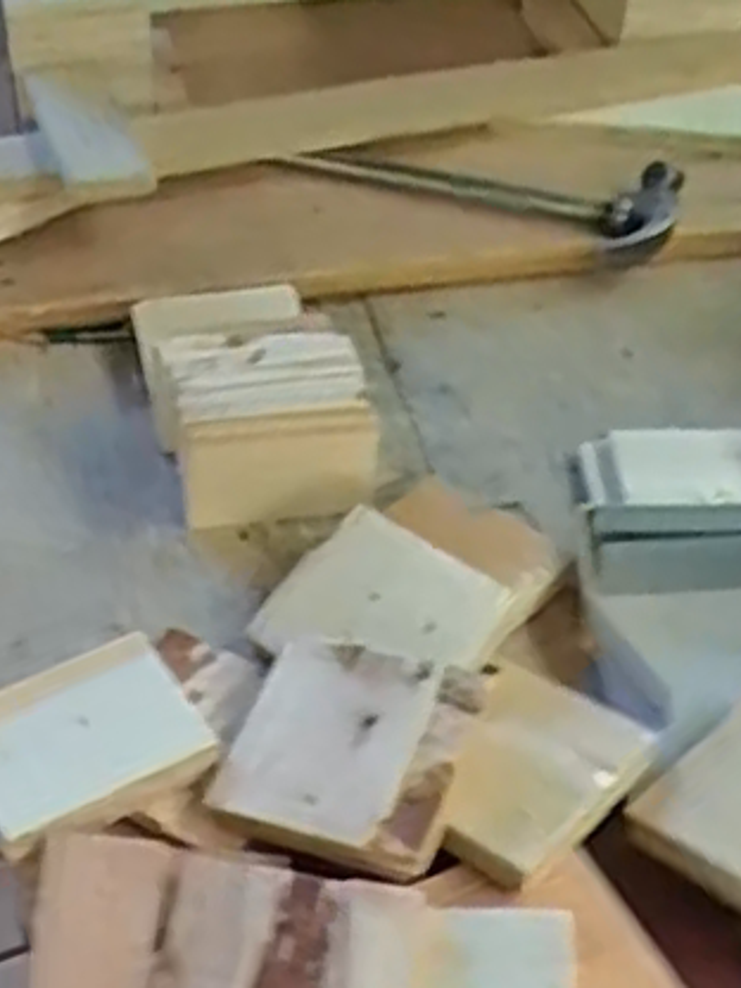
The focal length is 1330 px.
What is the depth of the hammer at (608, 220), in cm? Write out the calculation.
Opposite edges: (277, 165), (683, 172)
Real size parallel to the image plane ≈ 24.5 cm
Size in the image = √((683 − 277)² + (172 − 165)²) = 406 px
Distance = focal length × real size / size in the image = 1330 × 24.5 / 406 = 80.3 cm
